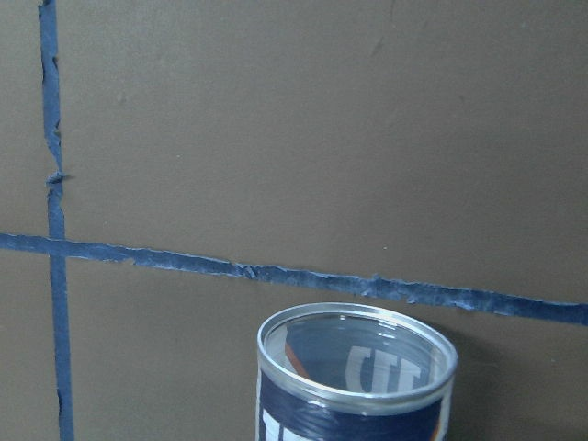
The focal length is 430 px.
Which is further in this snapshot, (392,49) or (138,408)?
(138,408)

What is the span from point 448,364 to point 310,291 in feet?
0.233

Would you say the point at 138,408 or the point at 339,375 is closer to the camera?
the point at 339,375

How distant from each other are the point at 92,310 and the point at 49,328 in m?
0.032

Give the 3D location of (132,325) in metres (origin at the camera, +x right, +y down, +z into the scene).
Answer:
(-0.087, 0.056, 0.231)

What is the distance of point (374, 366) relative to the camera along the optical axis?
0.642 ft

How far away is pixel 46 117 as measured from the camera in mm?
222

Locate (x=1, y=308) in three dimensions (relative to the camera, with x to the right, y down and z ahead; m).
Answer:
(-0.171, 0.050, 0.249)

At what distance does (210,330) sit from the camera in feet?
0.725

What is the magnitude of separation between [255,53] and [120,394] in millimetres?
197

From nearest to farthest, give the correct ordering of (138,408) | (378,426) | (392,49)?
1. (378,426)
2. (392,49)
3. (138,408)

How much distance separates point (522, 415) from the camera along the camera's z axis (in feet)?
0.634

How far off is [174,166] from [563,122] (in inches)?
6.80

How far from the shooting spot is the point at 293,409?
14.0cm

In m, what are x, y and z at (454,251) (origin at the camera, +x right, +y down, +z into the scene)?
(0.070, 0.012, 0.189)

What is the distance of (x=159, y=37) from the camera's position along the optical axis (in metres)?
0.202

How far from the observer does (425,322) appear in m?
0.196

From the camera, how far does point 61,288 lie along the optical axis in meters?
0.237

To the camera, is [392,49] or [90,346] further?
[90,346]

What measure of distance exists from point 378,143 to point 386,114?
0.013 metres

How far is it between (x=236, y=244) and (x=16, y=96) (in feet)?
0.466

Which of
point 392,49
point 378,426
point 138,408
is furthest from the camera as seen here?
point 138,408

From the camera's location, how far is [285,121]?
0.196 metres
